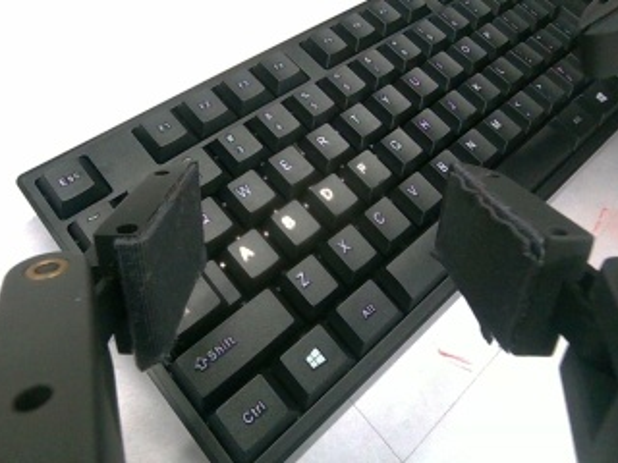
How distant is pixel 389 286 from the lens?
14.7 cm

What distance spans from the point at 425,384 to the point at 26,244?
0.151 m

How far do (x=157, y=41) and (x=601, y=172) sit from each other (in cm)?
22.6

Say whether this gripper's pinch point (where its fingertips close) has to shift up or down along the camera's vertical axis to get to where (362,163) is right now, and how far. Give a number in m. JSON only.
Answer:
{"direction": "up", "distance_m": 0.022}

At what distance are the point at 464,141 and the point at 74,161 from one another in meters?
0.151

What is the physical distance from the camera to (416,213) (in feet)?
0.520

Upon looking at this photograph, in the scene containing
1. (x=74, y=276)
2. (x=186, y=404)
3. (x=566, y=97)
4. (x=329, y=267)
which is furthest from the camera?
(x=566, y=97)

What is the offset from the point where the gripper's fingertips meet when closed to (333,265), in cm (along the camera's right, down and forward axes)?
(0.7, 1.6, 3.8)

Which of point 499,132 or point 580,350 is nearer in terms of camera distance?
point 580,350

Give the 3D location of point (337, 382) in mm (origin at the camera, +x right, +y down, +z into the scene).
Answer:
(9, 47, 130)

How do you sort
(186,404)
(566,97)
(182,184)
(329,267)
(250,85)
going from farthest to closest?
(566,97) > (250,85) > (329,267) > (186,404) > (182,184)

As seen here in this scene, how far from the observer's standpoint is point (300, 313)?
0.452ft

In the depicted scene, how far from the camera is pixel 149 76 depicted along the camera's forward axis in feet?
0.619

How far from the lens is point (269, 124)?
16.2cm

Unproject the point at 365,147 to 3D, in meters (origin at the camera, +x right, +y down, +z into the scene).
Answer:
(0.023, -0.034, 0.171)

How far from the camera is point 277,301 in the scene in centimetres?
13.4

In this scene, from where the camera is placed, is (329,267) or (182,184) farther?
(329,267)

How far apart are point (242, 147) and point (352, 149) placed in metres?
0.043

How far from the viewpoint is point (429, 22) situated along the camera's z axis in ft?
0.671

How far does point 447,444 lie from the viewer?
0.141 meters

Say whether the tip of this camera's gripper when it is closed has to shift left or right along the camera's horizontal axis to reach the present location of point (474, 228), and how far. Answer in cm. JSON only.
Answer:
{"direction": "right", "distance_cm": 3.8}

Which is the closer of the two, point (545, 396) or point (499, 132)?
point (545, 396)

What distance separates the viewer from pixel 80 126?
170 mm

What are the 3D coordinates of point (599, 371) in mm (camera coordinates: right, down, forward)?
(49, 24, 72)

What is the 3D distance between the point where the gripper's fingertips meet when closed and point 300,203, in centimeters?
4.6

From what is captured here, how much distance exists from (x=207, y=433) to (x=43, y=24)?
7.77 inches

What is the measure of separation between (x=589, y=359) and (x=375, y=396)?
0.083 meters
